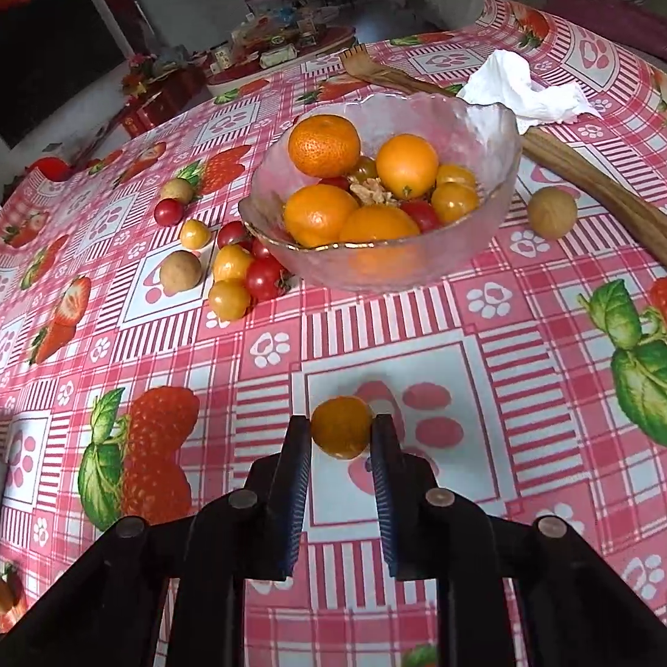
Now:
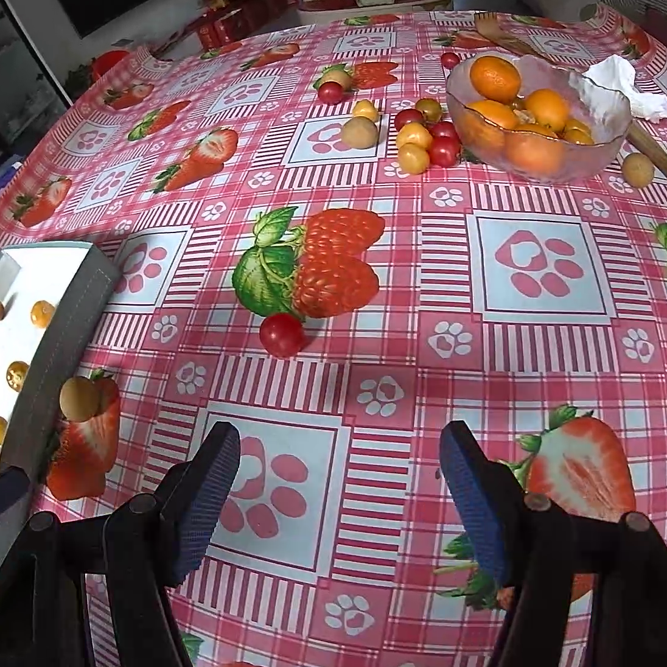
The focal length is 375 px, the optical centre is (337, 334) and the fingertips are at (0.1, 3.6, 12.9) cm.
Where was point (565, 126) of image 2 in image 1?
[434, 181]
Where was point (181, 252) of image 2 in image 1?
[44, 444]
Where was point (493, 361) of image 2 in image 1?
[323, 596]
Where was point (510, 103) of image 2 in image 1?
[350, 176]
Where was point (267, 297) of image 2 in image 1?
[102, 509]
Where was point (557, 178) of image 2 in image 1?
[421, 276]
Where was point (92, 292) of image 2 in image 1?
out of view
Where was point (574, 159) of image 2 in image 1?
[437, 248]
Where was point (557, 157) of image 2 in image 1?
[399, 259]
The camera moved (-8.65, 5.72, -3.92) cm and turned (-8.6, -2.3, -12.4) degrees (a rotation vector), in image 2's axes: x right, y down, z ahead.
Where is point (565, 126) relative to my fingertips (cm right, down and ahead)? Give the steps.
Match in image 1: (434, 181)
Lens distortion: too large to triangulate
Estimated depth: about 19.7 cm
Right of the camera: about 15.9 cm
Down from the camera: about -14.6 cm
From the fingertips = (right, down, depth) - fingertips = (15.9, -14.6, 19.7) - (0.1, 3.6, 12.9) = (15.8, -18.2, 6.8) cm
Between the fingers? no
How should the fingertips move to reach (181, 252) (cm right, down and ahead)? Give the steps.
Match in image 1: (44, 444)
Lens distortion: too large to triangulate
Estimated depth: about 23.4 cm
Right of the camera: about -10.6 cm
Down from the camera: about -5.5 cm
From the fingertips = (right, down, depth) - fingertips = (-10.6, -5.5, 23.4) - (0.1, 3.6, 12.9) = (-10.7, -9.1, 10.5) cm
Between the fingers? no
